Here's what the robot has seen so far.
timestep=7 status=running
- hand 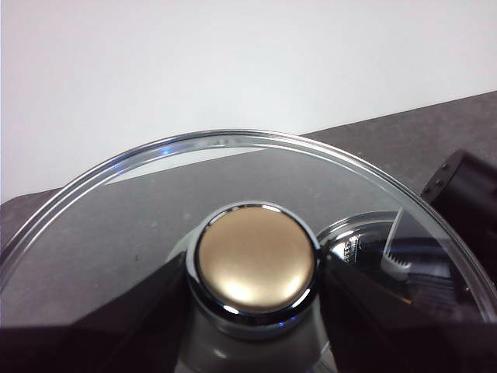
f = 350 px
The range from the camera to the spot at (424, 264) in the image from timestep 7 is 177 mm.
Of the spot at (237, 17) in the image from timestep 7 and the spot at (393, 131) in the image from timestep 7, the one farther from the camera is the spot at (393, 131) in the image from timestep 7.
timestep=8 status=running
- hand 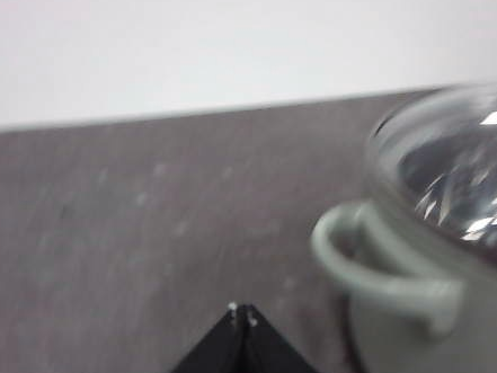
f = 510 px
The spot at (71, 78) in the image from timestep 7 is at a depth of 703 mm.
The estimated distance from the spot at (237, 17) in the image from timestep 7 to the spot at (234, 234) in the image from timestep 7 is 699 mm.
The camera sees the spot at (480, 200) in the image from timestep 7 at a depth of 225 mm.
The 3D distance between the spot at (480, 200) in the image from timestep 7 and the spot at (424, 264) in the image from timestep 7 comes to 81 mm.
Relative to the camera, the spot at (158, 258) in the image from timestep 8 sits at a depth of 434 mm.
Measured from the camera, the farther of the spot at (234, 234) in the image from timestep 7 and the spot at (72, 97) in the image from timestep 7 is the spot at (72, 97) in the image from timestep 7.
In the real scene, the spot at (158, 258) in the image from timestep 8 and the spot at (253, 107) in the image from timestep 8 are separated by 397 mm, point to point.
